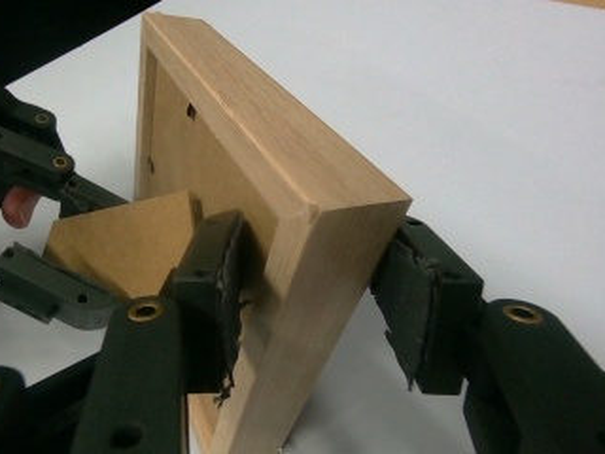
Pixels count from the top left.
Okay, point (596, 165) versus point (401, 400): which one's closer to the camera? point (401, 400)
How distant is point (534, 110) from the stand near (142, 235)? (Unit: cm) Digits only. 21.7
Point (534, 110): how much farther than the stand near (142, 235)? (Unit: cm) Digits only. 9.8
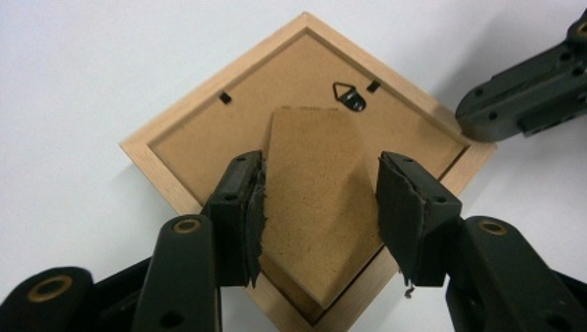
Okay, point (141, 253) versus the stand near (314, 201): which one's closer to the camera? stand near (314, 201)
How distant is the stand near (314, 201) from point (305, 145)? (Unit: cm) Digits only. 2.5
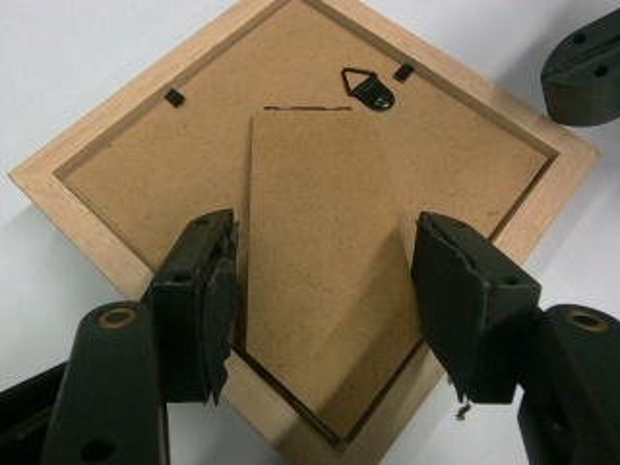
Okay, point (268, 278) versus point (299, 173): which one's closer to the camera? point (268, 278)
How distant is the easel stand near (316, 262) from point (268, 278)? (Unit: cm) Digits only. 1.6
